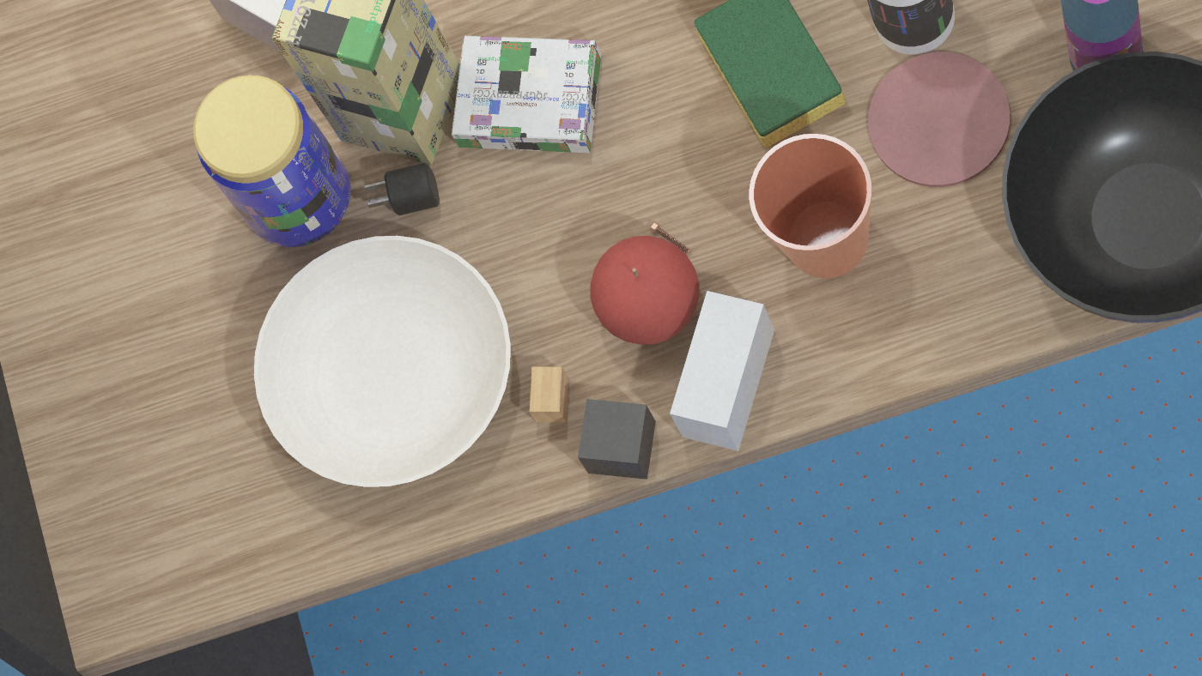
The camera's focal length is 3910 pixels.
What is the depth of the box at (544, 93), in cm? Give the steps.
True size: about 9.5 cm
Edges: (457, 90), (596, 96)
Apparent size = sqrt((596 - 457)^2 + (96 - 90)^2) = 139 px
Depth = focal length * true size / apparent size = 3910 * 9.5 / 139 = 267.2 cm
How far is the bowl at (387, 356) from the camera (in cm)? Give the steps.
True size: about 17.4 cm
Edges: (281, 445), (483, 277)
Apparent size = sqrt((483 - 281)^2 + (445 - 277)^2) = 263 px
Depth = focal length * true size / apparent size = 3910 * 17.4 / 263 = 258.7 cm
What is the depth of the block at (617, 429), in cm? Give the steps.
True size: about 4.9 cm
Edges: (613, 475), (620, 402)
Apparent size = sqrt((620 - 613)^2 + (475 - 402)^2) = 73 px
Depth = focal length * true size / apparent size = 3910 * 4.9 / 73 = 262.5 cm
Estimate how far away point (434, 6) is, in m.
2.698
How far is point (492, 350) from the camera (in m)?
2.595
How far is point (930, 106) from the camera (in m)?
2.611
